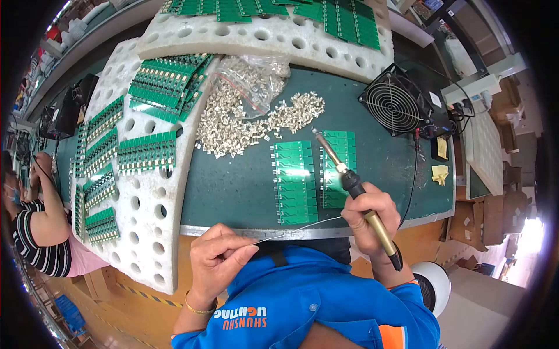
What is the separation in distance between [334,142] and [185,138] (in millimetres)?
258

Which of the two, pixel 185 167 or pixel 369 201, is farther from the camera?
pixel 185 167

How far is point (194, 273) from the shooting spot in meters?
0.195

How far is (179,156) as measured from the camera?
0.850 feet

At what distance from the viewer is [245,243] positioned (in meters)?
0.207

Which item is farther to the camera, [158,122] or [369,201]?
[158,122]

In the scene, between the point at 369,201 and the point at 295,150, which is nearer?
the point at 369,201

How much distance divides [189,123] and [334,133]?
0.254 m

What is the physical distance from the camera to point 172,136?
0.257 metres

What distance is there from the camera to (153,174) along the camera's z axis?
0.824ft

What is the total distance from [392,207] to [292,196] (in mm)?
171

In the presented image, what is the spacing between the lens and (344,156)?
1.014 feet

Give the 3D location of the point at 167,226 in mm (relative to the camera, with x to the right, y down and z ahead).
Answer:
(-182, 83, 251)

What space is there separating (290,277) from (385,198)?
21.4cm

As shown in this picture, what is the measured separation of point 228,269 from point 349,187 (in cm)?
17.3

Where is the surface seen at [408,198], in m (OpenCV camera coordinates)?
(0.310, 0.048, 0.333)

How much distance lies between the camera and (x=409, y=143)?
13.25 inches

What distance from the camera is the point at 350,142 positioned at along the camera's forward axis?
309mm

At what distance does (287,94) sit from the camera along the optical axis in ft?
1.020

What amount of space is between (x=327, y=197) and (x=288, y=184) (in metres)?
0.075

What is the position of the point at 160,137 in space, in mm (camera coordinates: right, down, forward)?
(-197, -68, 254)
